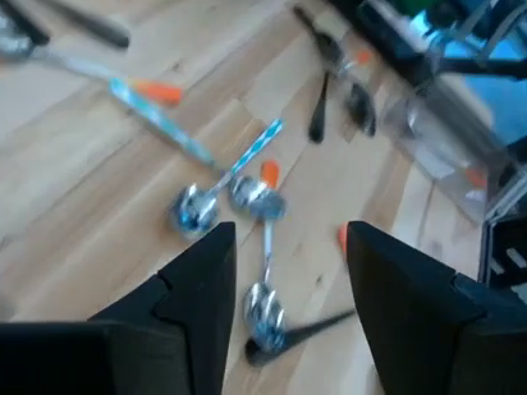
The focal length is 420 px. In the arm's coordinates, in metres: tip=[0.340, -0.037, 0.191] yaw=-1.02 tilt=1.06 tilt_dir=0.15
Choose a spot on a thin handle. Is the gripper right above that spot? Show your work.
Thin handle: pixel (101, 28)
Spot straight below the gripper: (85, 352)
Gap right in the image ~ -0.045 m (measured parallel to the ground, though from here the point appears right of the landing spot)
Gap up in the image ~ 0.253 m
Image right, in the arm's axes = (cos(yaw), sin(yaw)) = (cos(-1.02), sin(-1.02)) = (0.523, -0.852)
Image up, in the arm's axes = (-sin(yaw), cos(yaw)) = (0.852, 0.523)
Move = gap right * image right + gap up * image up = -0.045 * (0.523, -0.852) + 0.253 * (0.852, 0.523) = (0.192, 0.171) m
Goal = tip + move = (0.340, -0.037) + (0.192, 0.171) = (0.532, 0.134) m
Length of the move = sqrt(0.192**2 + 0.171**2) = 0.257 m
Lined up (within 0.02 m)? 0.257 >= 0.02, so no
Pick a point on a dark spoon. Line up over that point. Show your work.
Dark spoon: pixel (260, 357)
Spot straight below the gripper: (85, 352)
Gap right in the image ~ 0.122 m
Gap up in the image ~ 0.008 m
Image right, in the arm's axes = (cos(yaw), sin(yaw)) = (cos(-1.02), sin(-1.02)) = (0.523, -0.852)
Image up, in the arm's axes = (-sin(yaw), cos(yaw)) = (0.852, 0.523)
Move = gap right * image right + gap up * image up = 0.122 * (0.523, -0.852) + 0.008 * (0.852, 0.523) = (0.071, -0.100) m
Goal = tip + move = (0.340, -0.037) + (0.071, -0.100) = (0.411, -0.137) m
Length of the move = sqrt(0.071**2 + (-0.100)**2) = 0.123 m
Already lined up (within 0.02 m)? 0.123 >= 0.02, so no
